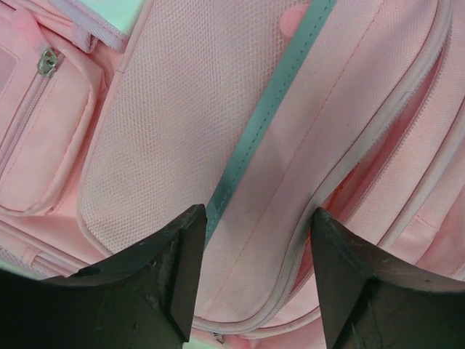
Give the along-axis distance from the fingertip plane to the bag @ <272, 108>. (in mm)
Approximately 39 mm.
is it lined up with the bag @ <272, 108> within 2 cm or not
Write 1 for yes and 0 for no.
0
